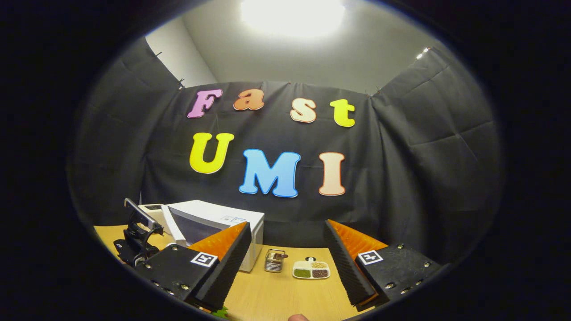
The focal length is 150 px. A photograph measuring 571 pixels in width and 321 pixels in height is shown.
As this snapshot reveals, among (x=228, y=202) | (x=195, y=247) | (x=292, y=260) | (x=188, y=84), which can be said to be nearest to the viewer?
(x=195, y=247)

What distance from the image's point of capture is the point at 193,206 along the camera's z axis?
556 mm

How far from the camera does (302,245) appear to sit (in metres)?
0.724

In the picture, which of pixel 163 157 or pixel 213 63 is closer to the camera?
pixel 163 157

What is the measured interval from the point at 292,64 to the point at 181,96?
1.802m

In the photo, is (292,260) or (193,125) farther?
(193,125)

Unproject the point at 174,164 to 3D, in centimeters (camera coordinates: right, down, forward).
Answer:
(-79.7, 0.6, 78.6)

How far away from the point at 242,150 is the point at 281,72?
206.8 centimetres

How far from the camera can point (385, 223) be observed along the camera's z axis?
2.131 feet

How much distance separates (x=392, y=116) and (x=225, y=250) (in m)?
1.136

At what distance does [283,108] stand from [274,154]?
39.4 centimetres

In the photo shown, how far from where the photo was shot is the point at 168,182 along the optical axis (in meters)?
0.752

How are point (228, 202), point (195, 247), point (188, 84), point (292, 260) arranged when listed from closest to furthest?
1. point (195, 247)
2. point (292, 260)
3. point (228, 202)
4. point (188, 84)

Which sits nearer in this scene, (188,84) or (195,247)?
(195,247)

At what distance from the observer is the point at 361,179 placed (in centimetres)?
82.1

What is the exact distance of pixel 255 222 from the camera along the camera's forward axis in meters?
0.518

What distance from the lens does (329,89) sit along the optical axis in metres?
1.016

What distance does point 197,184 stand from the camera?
780mm

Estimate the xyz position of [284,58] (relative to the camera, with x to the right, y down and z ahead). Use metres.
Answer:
(-0.037, -1.894, 1.695)

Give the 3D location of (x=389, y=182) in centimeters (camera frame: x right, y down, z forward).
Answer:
(63.3, 13.0, 71.4)

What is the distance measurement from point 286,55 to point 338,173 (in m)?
2.154

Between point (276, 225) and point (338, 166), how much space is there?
1.814ft

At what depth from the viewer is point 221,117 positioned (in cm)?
90.0
